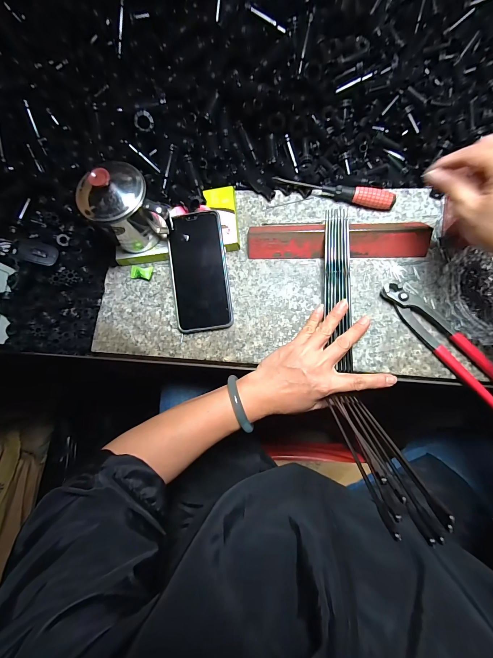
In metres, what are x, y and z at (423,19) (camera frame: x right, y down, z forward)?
(0.246, -0.430, 0.394)

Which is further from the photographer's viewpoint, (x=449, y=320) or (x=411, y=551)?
(x=449, y=320)

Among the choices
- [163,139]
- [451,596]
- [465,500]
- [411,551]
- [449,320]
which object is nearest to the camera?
[451,596]

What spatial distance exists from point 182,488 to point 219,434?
0.200m

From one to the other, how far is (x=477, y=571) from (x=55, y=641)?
1.132 ft

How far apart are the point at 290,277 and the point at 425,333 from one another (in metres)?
0.181

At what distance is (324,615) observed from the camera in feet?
0.622

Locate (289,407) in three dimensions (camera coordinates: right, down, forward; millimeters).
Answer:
(50, 91, 328)

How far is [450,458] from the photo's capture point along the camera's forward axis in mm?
482

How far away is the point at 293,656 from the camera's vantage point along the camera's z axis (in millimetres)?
176

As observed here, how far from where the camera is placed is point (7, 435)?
3.358 feet

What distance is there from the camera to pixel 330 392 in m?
0.319

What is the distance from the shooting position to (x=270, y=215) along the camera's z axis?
414 mm

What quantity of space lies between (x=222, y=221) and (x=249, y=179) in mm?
86

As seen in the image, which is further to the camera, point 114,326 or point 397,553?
point 114,326

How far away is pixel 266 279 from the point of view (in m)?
0.390

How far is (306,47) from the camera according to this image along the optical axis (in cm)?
37.1

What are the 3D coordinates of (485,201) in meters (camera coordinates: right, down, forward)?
(0.207, -0.111, 0.245)

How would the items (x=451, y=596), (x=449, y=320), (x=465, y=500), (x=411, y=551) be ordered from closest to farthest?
(x=451, y=596) < (x=411, y=551) < (x=449, y=320) < (x=465, y=500)

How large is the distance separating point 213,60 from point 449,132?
0.334m

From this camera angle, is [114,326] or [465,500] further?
[465,500]

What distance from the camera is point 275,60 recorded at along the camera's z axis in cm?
37.5

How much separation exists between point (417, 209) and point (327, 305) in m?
0.192
